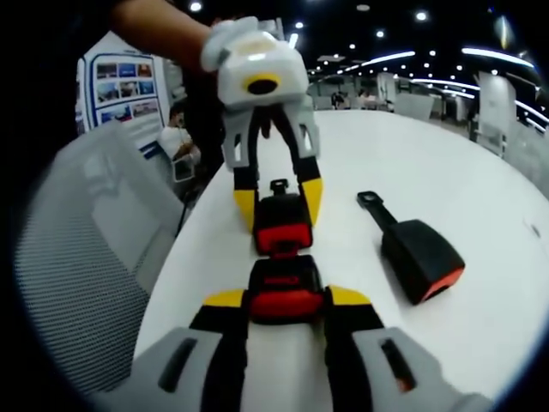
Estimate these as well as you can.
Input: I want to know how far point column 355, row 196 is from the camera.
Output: 22.4 centimeters
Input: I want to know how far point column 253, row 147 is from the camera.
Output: 17.1 centimeters
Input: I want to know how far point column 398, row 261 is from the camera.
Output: 11.6 centimeters
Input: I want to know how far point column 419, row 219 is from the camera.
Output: 16.7 centimeters
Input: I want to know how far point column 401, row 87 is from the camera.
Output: 379.0 centimeters
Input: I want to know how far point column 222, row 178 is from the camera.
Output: 34.2 centimeters
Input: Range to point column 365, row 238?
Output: 16.3 centimeters
